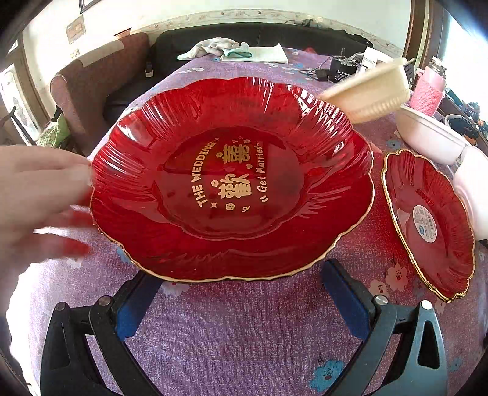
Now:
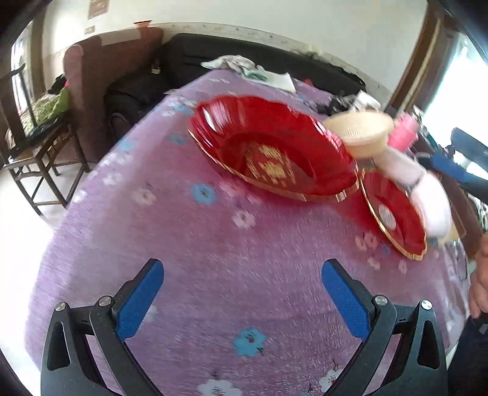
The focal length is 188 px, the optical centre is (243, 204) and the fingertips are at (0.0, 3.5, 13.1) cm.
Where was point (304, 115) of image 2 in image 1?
[281, 85]
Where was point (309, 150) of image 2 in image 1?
[295, 137]
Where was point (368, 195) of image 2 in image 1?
[395, 196]
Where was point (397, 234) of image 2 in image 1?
[437, 248]
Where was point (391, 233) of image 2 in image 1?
[427, 253]
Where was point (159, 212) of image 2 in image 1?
[86, 277]
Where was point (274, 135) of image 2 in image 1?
[243, 125]
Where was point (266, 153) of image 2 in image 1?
[227, 158]
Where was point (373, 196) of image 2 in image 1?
[405, 191]
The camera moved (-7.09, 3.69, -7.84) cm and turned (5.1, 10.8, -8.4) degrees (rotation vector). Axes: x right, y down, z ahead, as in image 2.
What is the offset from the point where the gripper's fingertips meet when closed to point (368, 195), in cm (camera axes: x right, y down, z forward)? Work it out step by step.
In image 1: (395, 196)
Lens distortion: too large to triangulate
Depth by eye ≈ 24.6 cm
Right of the camera ≈ 19.7 cm
Down from the camera ≈ -1.5 cm
Offset = (right, down, depth) − fingertips = (19.7, -1.5, 24.6) − (0.0, 3.5, 13.1) = (19.7, -5.0, 11.5) cm
Would closing now pinch that exact spot? no
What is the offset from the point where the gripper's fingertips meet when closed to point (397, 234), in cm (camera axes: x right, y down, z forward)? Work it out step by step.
In image 1: (437, 248)
Lens distortion: too large to triangulate
Depth by eye ≈ 21.4 cm
Right of the camera ≈ 23.8 cm
Down from the camera ≈ 4.5 cm
Offset = (right, down, depth) − fingertips = (23.8, 4.5, 21.4) − (0.0, 3.5, 13.1) = (23.8, 1.0, 8.3) cm
Would closing now pinch that exact spot? no
